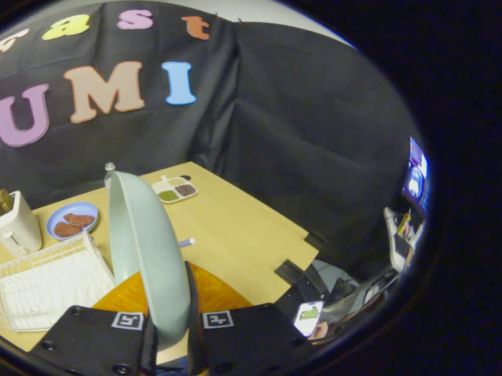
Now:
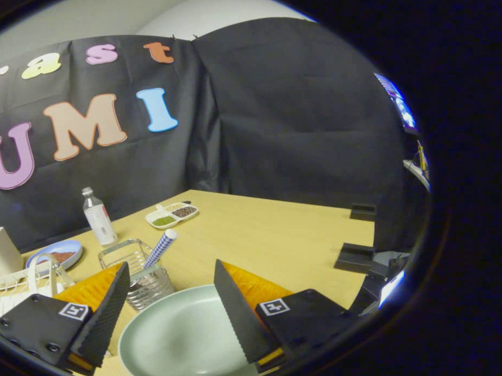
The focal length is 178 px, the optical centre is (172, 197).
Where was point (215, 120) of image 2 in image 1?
[230, 102]
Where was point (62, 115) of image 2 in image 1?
[83, 79]
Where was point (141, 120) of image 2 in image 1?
[161, 91]
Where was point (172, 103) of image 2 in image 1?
[195, 80]
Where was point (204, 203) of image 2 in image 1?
[202, 184]
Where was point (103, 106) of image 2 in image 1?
[127, 72]
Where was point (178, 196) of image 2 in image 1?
[179, 166]
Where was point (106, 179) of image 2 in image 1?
[116, 142]
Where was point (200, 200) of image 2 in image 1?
[198, 179]
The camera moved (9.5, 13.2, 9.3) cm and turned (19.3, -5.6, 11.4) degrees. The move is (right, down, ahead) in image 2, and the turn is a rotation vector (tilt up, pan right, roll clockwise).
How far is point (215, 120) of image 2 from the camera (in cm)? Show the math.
In image 1: (230, 102)
Lens distortion: too large to triangulate
Depth ≈ 103.3 cm
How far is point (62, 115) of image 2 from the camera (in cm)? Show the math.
In image 1: (83, 79)
Lens distortion: too large to triangulate
Depth ≈ 62.1 cm
